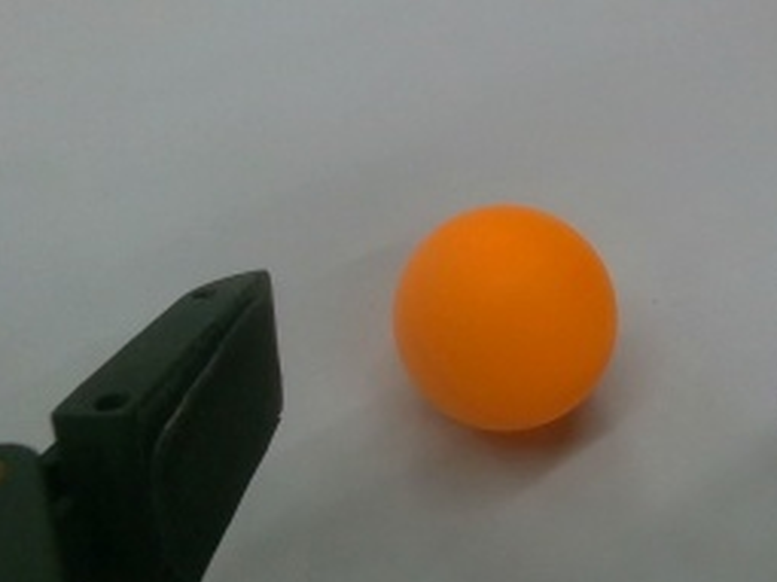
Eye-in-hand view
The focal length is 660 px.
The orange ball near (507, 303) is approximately 4 centimeters in width.
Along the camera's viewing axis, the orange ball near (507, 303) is 11 centimeters out.
